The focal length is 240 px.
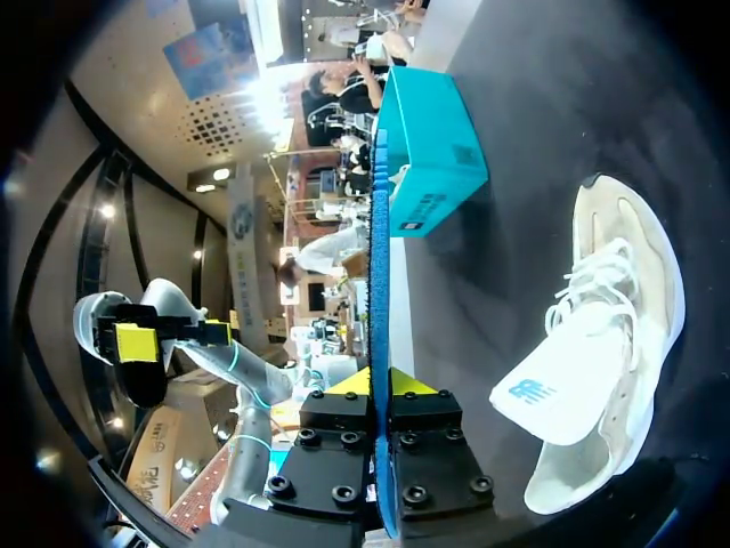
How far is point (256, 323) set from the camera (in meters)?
6.942

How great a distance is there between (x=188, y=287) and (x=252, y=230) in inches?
106.98

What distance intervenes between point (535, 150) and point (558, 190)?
0.220ft

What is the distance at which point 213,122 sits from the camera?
424.8cm

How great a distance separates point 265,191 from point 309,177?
1.390 meters

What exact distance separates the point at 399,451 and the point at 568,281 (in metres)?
0.265

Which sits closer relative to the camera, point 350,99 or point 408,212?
point 408,212

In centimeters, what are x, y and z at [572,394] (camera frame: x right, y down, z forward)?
(9.2, 5.5, 7.8)

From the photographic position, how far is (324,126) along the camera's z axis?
202.47 inches

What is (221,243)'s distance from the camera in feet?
22.332

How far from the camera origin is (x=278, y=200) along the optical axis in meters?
6.256

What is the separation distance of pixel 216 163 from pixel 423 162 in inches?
294.76

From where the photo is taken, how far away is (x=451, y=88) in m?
0.371

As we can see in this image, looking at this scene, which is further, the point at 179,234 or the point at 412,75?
the point at 179,234

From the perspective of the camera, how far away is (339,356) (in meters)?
2.084

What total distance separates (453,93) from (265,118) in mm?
6560

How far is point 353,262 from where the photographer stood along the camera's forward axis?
154.4 centimetres

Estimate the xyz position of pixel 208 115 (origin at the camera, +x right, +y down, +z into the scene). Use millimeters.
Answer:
(-4689, -4469, 4030)

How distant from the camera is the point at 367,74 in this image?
4.268 ft

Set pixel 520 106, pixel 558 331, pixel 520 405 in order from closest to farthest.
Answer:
pixel 520 405
pixel 558 331
pixel 520 106

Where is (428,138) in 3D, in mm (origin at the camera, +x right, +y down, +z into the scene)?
(76, -230, 335)

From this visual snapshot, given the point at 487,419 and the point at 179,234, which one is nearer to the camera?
the point at 487,419

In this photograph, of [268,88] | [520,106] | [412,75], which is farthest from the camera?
[268,88]
